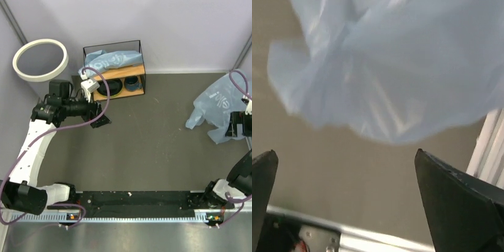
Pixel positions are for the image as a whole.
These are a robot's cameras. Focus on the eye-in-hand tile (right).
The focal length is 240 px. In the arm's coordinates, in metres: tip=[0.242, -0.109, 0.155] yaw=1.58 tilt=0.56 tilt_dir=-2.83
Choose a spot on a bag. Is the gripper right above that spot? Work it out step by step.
Bag: pixel (413, 55)
Spot straight below the gripper: (368, 101)
Error right in the image ≈ 0.045 m
Error up in the image ≈ 0.053 m
Image right, in the arm's axes = (cos(yaw), sin(yaw)) = (cos(1.58), sin(1.58)) = (-0.009, 1.000)
Image up, in the arm's axes = (-sin(yaw), cos(yaw)) = (-1.000, -0.009)
Move = error right × image right + error up × image up = 0.045 × (-0.009, 1.000) + 0.053 × (-1.000, -0.009) = (-0.053, 0.045) m
New position = tip + move = (0.242, -0.109) + (-0.053, 0.045) = (0.189, -0.064) m
Distance to move = √((-0.053)² + 0.045²) = 0.070 m
Lined up (within 0.02 m)? 0.070 ≥ 0.02, so no
